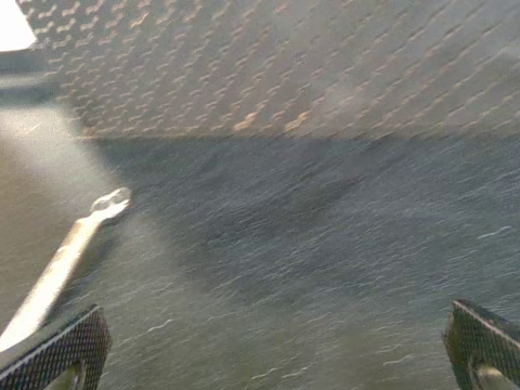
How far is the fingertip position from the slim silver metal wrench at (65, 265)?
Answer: about 23.0 centimetres
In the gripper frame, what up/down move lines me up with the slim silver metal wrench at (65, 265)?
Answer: down by 9.2 centimetres
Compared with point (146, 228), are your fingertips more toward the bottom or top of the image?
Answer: bottom
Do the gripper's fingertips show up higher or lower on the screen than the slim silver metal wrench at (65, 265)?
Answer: lower
